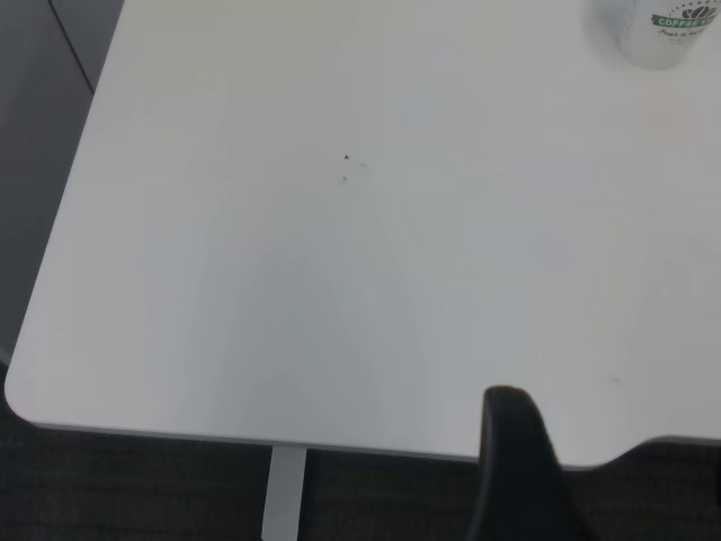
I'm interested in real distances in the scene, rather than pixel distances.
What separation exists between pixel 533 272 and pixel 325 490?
845 mm

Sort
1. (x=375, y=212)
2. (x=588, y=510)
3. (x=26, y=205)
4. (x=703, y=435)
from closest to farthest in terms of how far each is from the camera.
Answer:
1. (x=703, y=435)
2. (x=375, y=212)
3. (x=26, y=205)
4. (x=588, y=510)

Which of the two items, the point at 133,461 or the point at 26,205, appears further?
the point at 133,461

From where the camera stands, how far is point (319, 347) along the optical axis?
49.4 centimetres

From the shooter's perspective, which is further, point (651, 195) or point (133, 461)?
point (133, 461)

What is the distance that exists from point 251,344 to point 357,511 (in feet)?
2.700

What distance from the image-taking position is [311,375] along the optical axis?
0.486 metres

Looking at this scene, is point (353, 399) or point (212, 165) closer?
point (353, 399)

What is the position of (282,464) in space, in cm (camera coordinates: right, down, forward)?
(-15.4, 33.5, 124.3)

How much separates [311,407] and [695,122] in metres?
0.395

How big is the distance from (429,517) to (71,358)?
0.880m

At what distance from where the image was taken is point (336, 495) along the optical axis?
1241mm

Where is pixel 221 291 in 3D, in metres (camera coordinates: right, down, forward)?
(-0.109, 0.009, 0.513)

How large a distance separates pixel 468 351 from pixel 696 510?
967 mm

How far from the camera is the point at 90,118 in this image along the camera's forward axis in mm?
577

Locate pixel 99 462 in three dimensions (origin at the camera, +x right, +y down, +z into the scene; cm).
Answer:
(-48.7, 33.5, 126.4)

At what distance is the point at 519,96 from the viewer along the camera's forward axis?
59.1cm

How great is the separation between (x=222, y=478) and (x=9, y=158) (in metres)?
0.647

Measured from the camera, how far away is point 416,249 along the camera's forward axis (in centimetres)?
52.8

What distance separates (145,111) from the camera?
22.93 inches

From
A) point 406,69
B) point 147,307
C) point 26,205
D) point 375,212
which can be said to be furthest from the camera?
point 26,205

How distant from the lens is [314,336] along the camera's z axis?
49.8 centimetres

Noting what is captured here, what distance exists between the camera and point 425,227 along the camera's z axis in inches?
21.13
